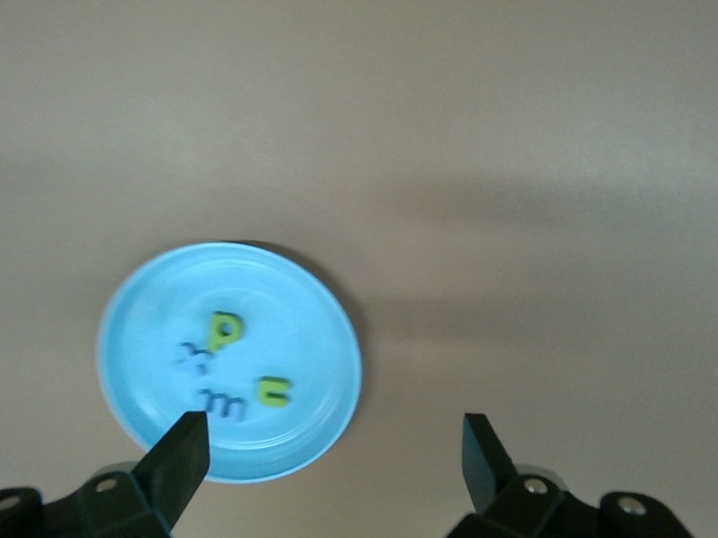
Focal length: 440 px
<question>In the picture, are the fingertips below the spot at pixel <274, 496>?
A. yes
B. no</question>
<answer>B</answer>
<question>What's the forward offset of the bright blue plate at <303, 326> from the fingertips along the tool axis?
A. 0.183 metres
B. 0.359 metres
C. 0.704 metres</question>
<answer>A</answer>
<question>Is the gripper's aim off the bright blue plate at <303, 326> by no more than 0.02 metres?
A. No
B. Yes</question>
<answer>A</answer>
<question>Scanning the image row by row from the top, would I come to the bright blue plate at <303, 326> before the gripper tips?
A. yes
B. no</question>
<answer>A</answer>
